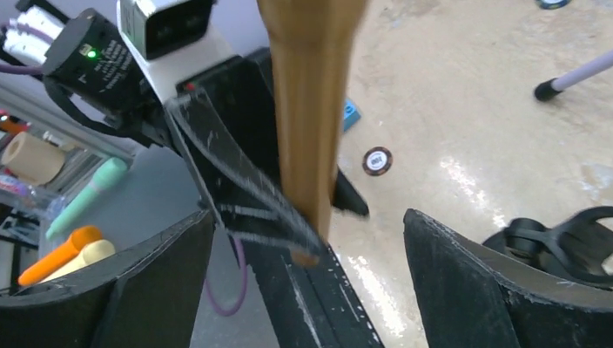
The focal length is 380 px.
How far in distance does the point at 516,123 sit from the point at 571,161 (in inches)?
2.73

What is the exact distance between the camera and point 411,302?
39.6 cm

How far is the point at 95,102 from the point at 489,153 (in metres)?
0.38

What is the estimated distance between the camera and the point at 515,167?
0.40 meters

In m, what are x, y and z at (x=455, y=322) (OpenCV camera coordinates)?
(0.038, 0.038, 0.096)

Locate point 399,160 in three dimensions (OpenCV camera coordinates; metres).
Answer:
(0.115, -0.016, 0.470)

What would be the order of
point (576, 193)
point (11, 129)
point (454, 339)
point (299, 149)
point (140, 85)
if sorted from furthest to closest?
1. point (11, 129)
2. point (576, 193)
3. point (140, 85)
4. point (299, 149)
5. point (454, 339)

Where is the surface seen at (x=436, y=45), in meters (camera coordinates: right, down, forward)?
(0.177, -0.174, 0.511)

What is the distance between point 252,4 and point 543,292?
0.71 metres

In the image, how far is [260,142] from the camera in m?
0.26

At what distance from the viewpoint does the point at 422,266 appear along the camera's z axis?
12.5 centimetres

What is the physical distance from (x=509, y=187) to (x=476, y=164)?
43mm

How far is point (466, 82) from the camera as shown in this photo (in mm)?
466

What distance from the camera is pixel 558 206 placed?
0.36 metres

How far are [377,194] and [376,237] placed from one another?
54 mm

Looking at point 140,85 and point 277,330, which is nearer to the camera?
point 140,85

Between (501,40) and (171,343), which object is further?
(501,40)

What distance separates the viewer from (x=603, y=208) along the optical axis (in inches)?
7.14

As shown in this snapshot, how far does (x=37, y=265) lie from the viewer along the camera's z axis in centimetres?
73.3

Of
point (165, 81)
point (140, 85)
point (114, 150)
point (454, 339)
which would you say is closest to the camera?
point (454, 339)

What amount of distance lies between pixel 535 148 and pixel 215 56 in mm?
339

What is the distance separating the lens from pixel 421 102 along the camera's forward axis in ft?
1.60

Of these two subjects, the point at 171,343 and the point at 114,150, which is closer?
the point at 171,343
